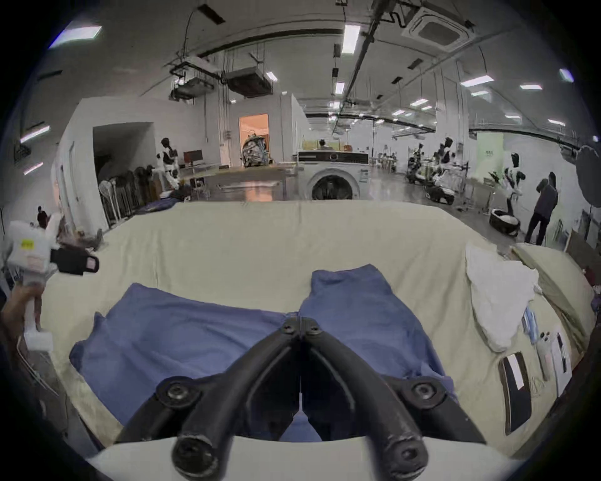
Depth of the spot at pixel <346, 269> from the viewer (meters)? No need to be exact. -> 0.40
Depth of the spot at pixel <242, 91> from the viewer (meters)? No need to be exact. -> 4.15
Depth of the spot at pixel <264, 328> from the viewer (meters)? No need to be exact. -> 0.27
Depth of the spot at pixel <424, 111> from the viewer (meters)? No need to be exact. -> 5.06
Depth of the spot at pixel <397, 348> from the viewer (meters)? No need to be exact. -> 0.22
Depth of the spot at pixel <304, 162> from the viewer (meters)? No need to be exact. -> 1.34
